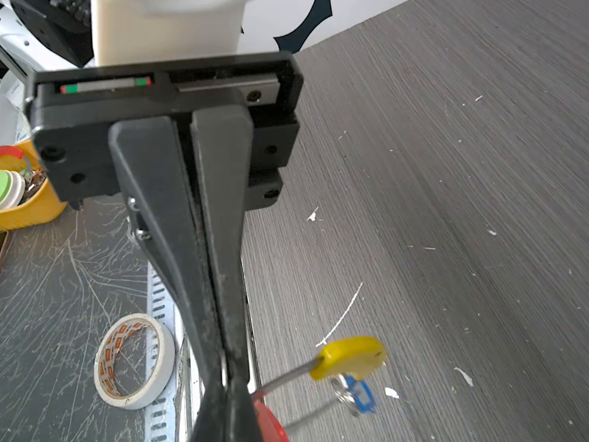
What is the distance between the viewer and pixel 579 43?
485mm

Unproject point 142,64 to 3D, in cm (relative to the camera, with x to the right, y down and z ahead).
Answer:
(-5.2, -5.0, 11.0)

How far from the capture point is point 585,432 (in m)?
0.31

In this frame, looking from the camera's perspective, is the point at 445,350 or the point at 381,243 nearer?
the point at 445,350

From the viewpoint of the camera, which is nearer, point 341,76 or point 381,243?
point 381,243

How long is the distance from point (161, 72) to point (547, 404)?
35.7 centimetres

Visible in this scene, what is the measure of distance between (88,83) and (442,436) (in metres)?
0.35

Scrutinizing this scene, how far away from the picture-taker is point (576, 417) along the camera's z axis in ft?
1.03

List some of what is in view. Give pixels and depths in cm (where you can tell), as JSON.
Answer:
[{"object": "red key", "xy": [272, 428]}, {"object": "blue key", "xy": [361, 395]}, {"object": "tape roll", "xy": [134, 362], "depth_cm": 39.2}]

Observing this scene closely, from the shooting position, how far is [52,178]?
11.4 centimetres

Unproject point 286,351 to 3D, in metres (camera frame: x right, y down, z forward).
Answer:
(-0.013, 0.124, 0.374)

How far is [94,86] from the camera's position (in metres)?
0.10

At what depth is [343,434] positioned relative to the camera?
1.085 feet

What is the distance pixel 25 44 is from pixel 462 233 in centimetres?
50.2

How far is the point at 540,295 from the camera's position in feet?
1.17

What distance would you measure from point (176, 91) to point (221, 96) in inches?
0.61

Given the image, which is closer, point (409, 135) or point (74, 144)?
point (74, 144)

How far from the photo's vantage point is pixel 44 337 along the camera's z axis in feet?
1.44
